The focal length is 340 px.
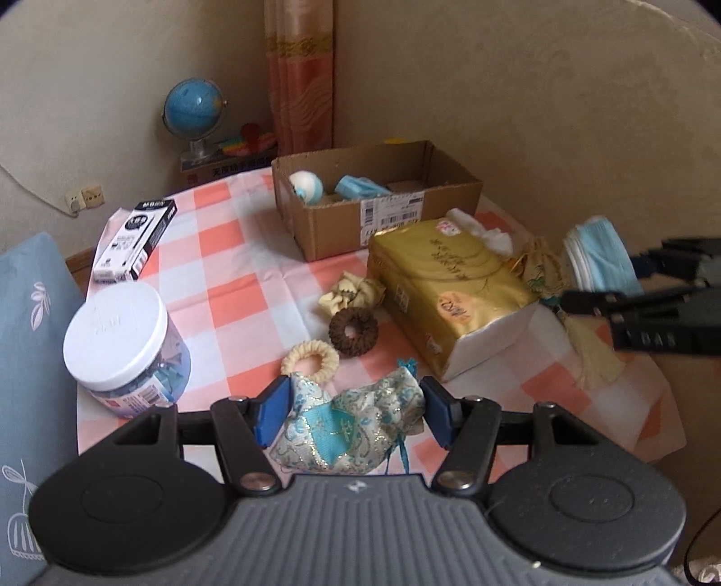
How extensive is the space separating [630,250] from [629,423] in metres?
0.19

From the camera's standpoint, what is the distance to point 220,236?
0.39 meters

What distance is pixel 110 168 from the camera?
3.092 feet

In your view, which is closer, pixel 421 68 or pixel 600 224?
pixel 600 224

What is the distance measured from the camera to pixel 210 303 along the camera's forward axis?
0.32m

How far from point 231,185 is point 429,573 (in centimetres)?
52.7

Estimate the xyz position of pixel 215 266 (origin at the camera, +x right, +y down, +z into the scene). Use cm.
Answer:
(-15.8, -4.2, 35.2)

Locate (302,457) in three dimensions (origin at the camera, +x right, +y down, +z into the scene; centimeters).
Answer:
(-2.1, 6.0, 12.0)

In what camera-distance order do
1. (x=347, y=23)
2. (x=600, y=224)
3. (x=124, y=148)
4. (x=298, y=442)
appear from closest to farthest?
(x=298, y=442), (x=600, y=224), (x=347, y=23), (x=124, y=148)

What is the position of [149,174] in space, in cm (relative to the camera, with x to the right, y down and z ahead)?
(-80.0, -49.9, 104.8)

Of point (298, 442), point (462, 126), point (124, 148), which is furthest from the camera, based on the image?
point (124, 148)

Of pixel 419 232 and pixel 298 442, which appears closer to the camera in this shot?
pixel 298 442

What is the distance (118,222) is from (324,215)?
36.0 cm

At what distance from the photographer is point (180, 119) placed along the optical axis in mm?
832

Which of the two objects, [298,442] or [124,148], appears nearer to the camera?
[298,442]

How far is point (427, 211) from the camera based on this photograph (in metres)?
0.36

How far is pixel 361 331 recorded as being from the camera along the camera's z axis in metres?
0.29

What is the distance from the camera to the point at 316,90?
30.92 inches

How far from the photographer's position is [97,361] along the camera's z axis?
0.606ft

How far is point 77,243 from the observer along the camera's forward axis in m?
1.04

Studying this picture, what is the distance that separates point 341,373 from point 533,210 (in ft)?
1.14

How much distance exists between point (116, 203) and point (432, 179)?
1.24m

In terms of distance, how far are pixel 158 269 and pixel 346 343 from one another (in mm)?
252
